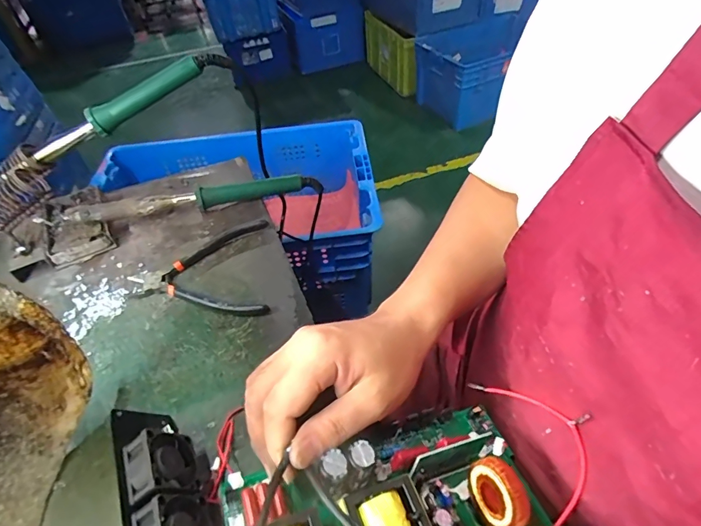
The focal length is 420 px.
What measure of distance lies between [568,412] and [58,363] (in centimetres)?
35.5

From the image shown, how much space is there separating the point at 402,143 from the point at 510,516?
2072mm

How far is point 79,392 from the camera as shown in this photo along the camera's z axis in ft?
1.064

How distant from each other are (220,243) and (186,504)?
10.75 inches

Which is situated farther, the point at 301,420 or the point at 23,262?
the point at 23,262

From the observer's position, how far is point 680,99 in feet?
0.631

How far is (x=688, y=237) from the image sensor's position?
0.582 feet

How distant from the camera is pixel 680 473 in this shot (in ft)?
0.683

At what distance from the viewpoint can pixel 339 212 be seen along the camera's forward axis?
107.8 cm

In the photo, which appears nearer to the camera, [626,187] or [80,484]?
[626,187]

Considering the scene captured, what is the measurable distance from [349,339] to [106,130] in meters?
0.368

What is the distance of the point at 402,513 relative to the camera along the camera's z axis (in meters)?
0.247

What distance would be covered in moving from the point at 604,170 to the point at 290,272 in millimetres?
290

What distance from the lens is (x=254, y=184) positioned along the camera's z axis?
518 mm

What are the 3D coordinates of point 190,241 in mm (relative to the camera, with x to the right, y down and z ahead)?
(-181, -24, 477)

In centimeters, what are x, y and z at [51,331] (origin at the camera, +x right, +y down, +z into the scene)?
(-21.0, 4.8, 29.6)

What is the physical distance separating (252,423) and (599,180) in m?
0.255

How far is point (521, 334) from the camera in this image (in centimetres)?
30.6

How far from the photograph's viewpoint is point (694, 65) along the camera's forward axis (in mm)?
188

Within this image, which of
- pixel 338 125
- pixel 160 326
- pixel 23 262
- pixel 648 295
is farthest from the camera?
pixel 338 125

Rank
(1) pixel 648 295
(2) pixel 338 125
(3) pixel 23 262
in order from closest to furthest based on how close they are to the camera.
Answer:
(1) pixel 648 295 → (3) pixel 23 262 → (2) pixel 338 125

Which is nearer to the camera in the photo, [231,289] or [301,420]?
[301,420]

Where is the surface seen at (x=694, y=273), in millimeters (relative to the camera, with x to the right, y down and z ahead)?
(143, 4, 174)
